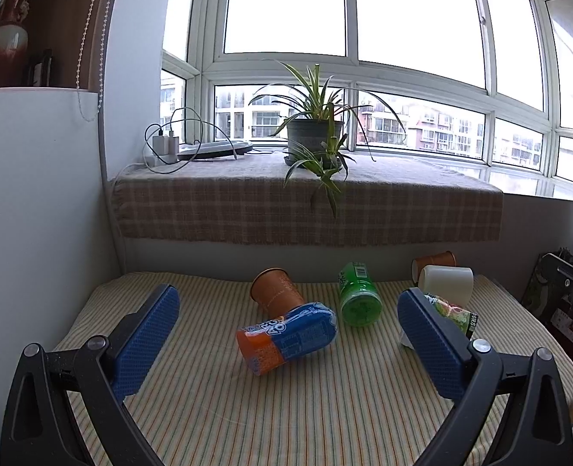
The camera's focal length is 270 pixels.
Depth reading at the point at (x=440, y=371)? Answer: approx. 69mm
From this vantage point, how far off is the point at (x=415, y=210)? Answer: approx. 507mm
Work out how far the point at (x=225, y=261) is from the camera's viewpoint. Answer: approx. 546mm
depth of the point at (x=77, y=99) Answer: approx. 336mm
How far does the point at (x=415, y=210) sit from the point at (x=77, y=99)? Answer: approx. 712mm
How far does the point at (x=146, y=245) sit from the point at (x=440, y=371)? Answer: approx. 587mm
